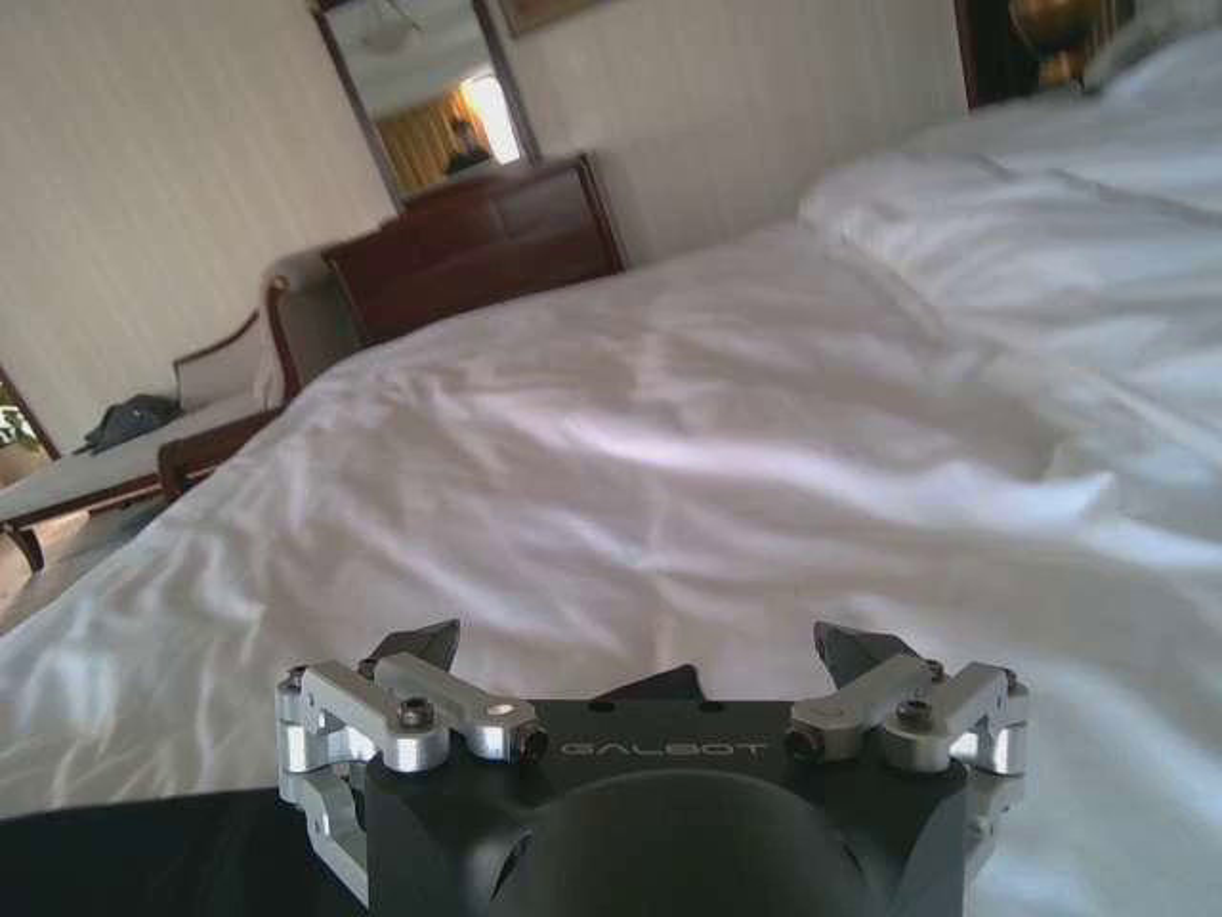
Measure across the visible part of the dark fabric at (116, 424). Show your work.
Real size ≈ 46.7 cm
Opposite edges: (84, 438), (174, 401)
Apparent size = √((174 − 84)² + (438 − 401)²) = 97 px
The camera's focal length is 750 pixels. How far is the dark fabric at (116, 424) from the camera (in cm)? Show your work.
Depth = focal length × real size ÷ apparent size = 750 × 46.7 ÷ 97 = 361.1 cm
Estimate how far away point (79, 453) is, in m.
3.62
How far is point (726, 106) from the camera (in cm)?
317.2
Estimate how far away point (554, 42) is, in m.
3.11
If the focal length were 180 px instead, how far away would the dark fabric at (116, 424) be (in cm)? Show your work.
Depth = focal length × real size ÷ apparent size = 180 × 46.7 ÷ 97 = 86.7 cm
